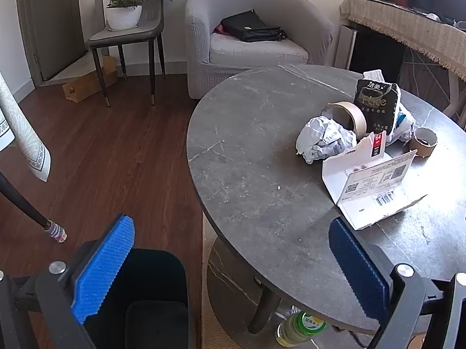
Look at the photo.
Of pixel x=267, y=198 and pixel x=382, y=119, pixel x=267, y=198 is lower.
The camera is 154 millimeters above the table.
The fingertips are 46 millimeters off the table.
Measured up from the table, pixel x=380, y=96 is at 54 millimeters.
